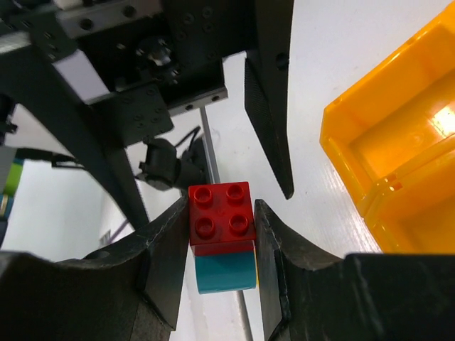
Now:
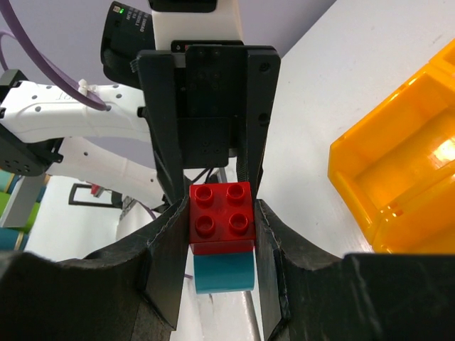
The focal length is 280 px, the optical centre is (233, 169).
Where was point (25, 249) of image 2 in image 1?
[12, 212]
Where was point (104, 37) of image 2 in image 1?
out of view
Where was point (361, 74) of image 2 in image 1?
[362, 26]
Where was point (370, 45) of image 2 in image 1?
out of view
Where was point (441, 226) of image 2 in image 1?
[439, 199]
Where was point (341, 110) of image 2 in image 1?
[337, 68]
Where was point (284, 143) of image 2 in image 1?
hidden
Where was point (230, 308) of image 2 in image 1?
hidden
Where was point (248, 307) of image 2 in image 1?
hidden
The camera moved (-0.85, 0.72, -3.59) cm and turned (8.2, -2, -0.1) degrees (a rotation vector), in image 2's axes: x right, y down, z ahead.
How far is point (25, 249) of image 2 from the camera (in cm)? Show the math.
In image 1: (12, 212)
Lens distortion: small
With the camera's turn undone = (12, 212) rotated by (-8.2, 2, 0.1) degrees = (21, 252)
Shift in x = 21 - 25 = -4 px, too small to triangulate
Depth ≈ 191.3 cm
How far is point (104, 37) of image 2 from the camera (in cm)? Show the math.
In image 1: out of view, so can't triangulate
Depth ≈ 23.0 cm
